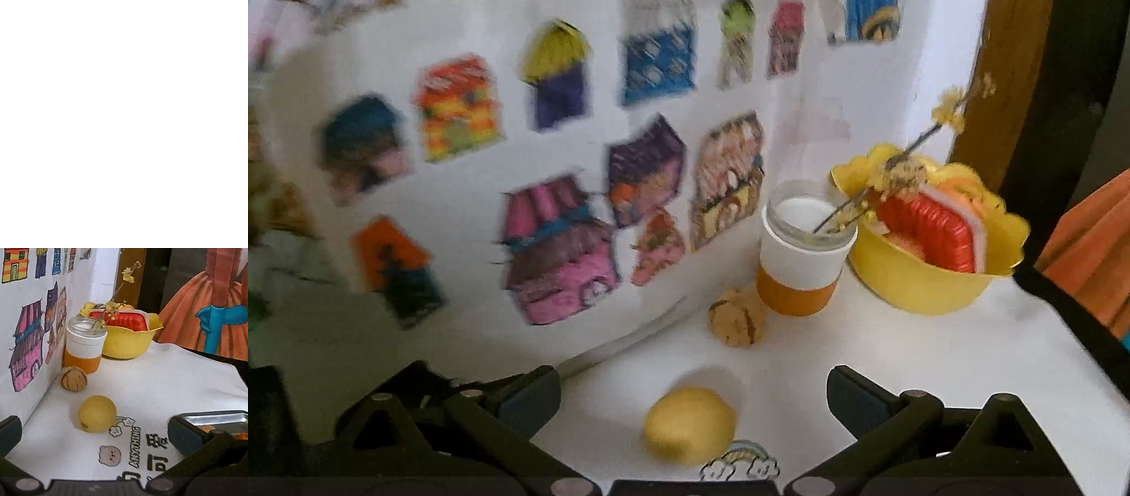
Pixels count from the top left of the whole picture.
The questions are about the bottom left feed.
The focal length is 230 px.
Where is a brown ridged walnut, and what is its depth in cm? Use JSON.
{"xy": [73, 378], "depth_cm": 41.5}
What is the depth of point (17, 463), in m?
0.27
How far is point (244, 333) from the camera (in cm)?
86.6
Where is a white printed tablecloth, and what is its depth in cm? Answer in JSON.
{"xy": [170, 383], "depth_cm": 50.7}
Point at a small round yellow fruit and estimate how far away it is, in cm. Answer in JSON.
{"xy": [97, 413], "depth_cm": 32.0}
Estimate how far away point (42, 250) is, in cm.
24.3
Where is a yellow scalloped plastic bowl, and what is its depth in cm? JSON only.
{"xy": [131, 341], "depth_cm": 51.6}
